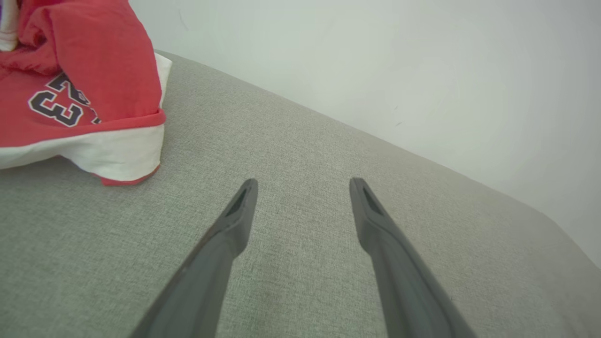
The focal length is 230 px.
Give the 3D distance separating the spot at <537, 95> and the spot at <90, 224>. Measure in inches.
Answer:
35.2 inches
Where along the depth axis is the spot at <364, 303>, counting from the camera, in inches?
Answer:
7.2 inches
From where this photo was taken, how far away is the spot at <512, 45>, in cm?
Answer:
49.5 centimetres
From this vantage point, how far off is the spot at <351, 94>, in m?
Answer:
0.598 metres
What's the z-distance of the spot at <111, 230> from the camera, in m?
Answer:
0.153 metres
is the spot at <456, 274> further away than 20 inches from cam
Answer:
no
